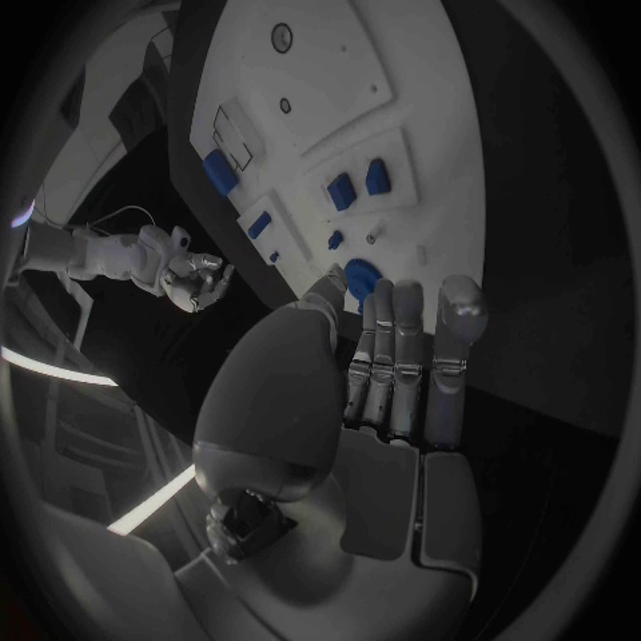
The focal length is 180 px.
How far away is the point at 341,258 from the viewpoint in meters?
0.229

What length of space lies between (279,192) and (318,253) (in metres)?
0.085

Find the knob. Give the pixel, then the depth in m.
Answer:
[358, 277], 0.210 m

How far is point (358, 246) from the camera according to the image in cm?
19.7

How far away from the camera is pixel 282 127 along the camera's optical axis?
137mm

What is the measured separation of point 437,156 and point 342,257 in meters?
0.148

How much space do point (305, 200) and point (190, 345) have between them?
1.301 m

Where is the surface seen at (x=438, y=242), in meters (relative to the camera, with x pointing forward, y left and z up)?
(0.134, -0.100, 0.055)

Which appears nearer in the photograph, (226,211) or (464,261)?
(464,261)

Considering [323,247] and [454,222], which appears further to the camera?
[323,247]

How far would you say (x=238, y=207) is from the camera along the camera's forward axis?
0.304m

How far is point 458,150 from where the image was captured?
7.7 centimetres

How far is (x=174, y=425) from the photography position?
115.3 centimetres

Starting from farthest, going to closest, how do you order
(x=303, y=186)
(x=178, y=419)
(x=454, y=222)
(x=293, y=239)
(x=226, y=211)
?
1. (x=178, y=419)
2. (x=226, y=211)
3. (x=293, y=239)
4. (x=303, y=186)
5. (x=454, y=222)

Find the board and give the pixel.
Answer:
[401, 80]

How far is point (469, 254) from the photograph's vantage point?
0.395ft

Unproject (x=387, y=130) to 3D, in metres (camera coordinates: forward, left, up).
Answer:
(0.097, -0.046, 0.109)

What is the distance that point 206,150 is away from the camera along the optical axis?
219 millimetres

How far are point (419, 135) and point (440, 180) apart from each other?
3.0 cm
